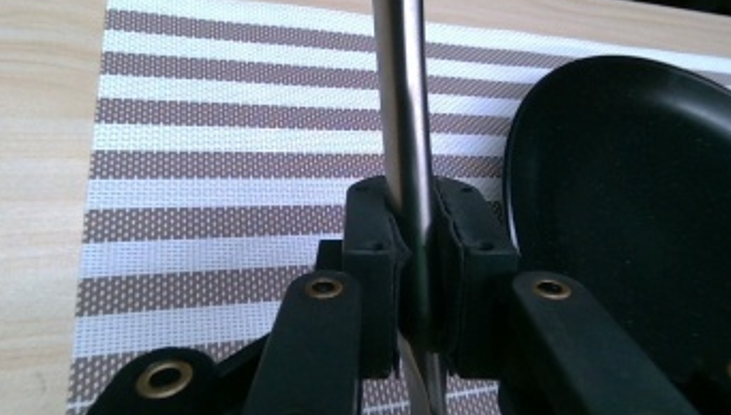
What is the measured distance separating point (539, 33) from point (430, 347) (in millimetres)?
228

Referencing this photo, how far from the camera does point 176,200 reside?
0.513 ft

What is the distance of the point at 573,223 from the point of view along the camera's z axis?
0.186m

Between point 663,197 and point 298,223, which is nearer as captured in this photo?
point 298,223

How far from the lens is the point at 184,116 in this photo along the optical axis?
0.565 ft

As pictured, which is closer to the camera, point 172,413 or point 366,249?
point 172,413

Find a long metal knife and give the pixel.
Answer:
[400,75]

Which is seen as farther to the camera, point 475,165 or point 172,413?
point 475,165

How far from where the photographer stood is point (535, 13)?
0.872ft

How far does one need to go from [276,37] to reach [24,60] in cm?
9.4

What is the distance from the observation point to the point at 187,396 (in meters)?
0.056

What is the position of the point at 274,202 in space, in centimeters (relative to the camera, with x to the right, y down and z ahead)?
(-3.2, -0.2, 16.6)

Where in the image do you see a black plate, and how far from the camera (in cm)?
(667, 204), 20.7 cm

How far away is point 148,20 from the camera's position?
0.189 meters

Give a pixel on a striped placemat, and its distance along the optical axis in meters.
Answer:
(229, 131), 0.175 meters

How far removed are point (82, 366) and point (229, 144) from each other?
0.277 ft

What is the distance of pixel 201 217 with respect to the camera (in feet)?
0.513

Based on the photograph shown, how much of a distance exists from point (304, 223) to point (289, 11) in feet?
0.355

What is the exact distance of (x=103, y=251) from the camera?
0.469ft

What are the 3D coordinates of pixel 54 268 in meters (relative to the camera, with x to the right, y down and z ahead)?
(-0.092, 0.018, 0.138)
